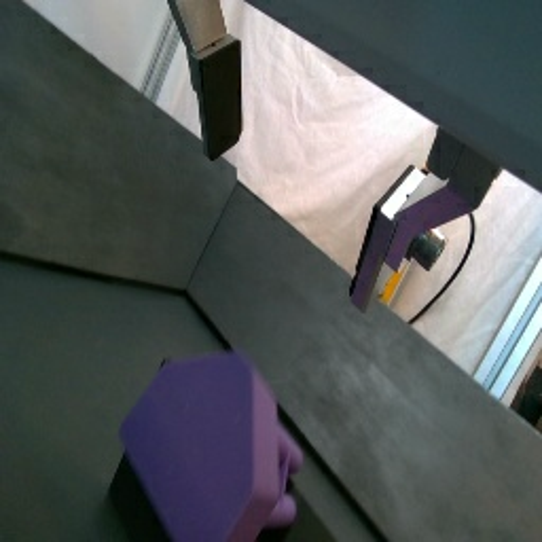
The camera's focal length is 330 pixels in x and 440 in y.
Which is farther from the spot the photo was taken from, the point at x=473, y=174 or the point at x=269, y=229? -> The point at x=269, y=229.
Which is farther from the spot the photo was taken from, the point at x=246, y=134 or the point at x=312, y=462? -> The point at x=246, y=134.
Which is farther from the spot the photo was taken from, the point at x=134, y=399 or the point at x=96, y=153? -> The point at x=96, y=153.
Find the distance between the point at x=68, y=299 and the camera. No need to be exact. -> Around 13 in.
